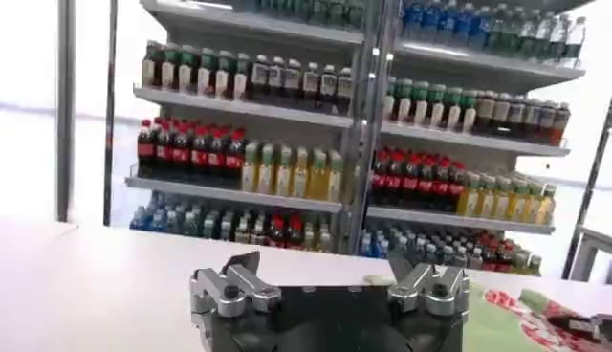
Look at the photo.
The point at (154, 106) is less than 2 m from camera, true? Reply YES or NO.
YES
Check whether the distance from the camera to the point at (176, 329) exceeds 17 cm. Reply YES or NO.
YES
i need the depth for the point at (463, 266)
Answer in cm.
About 140.5 cm from the camera.
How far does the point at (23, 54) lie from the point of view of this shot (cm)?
It's about 174.5 cm away.
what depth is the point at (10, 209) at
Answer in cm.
Looks like 187.0 cm.
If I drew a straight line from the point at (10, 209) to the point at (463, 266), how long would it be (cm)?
It comes to 251.7 cm.
